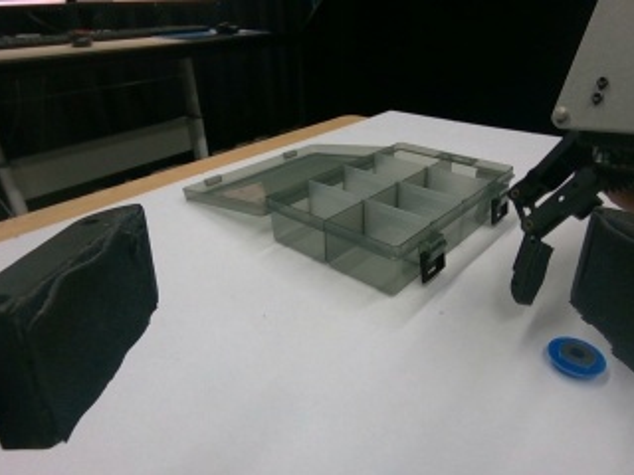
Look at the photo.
the disc measured width: 30 millimetres
